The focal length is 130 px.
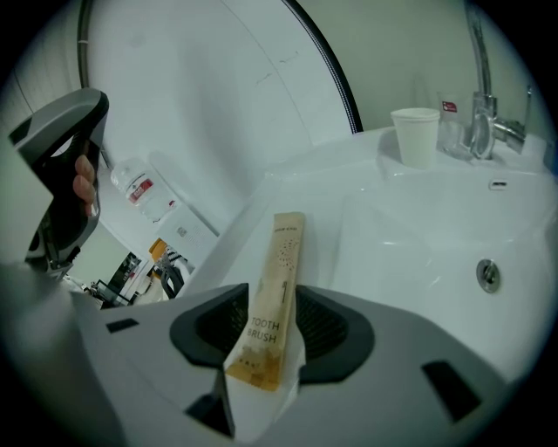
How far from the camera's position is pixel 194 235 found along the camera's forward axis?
0.828 meters

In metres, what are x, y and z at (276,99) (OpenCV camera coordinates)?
(-0.002, -0.271, 0.229)

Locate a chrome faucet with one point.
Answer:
(479,114)

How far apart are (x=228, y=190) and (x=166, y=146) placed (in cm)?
41.2

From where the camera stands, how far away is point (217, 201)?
0.644m

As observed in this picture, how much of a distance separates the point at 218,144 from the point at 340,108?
0.371 metres

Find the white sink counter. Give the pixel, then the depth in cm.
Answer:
[288, 175], 31.5 cm

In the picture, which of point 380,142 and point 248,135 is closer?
point 380,142

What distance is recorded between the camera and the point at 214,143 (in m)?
0.383

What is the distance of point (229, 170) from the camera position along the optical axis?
0.450 m

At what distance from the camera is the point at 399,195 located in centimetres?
13.8

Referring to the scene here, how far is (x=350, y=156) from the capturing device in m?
0.223

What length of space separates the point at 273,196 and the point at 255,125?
19.7 centimetres

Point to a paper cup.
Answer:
(416, 135)

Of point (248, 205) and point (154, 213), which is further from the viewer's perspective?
point (154, 213)

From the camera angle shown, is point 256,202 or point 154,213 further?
point 154,213

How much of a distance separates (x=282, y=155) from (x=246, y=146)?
115 millimetres

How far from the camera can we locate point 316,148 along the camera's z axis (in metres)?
0.270

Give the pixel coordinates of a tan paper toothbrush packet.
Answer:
(277, 280)

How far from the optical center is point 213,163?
17.96 inches

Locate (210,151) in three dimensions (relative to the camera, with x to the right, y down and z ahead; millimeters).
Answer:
(-243, -259, 414)
